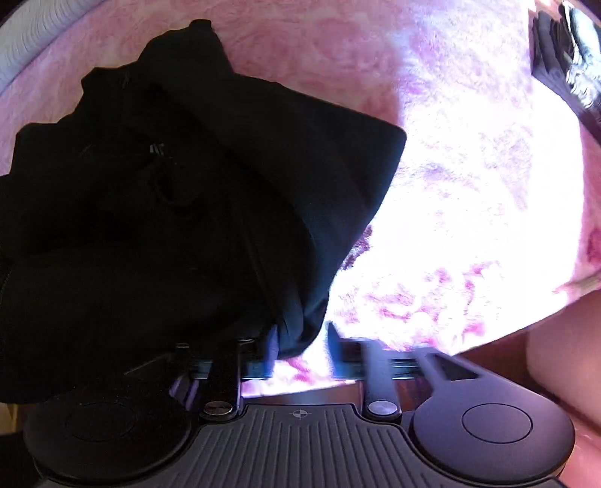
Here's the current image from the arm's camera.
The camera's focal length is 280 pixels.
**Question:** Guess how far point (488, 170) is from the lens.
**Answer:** 20.1 centimetres

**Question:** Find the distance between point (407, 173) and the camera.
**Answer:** 20.5 centimetres

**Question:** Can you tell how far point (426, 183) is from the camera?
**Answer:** 20.5 centimetres

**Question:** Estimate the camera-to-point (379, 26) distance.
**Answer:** 20.3 centimetres

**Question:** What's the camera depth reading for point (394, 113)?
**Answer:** 20.4 centimetres

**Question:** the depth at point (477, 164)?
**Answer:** 20.1 centimetres

